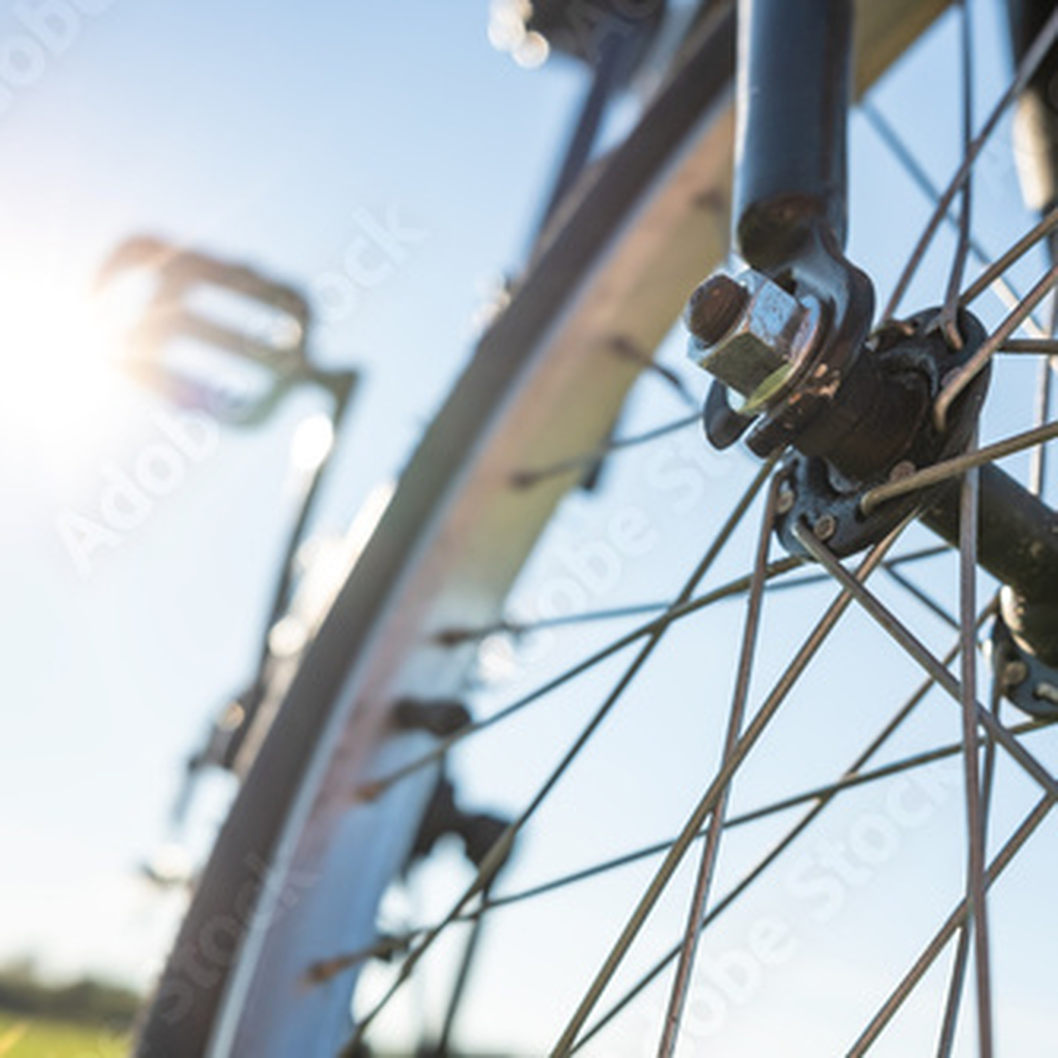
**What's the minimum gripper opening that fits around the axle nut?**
roughly 1.5cm

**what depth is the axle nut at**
roughly 22.4cm

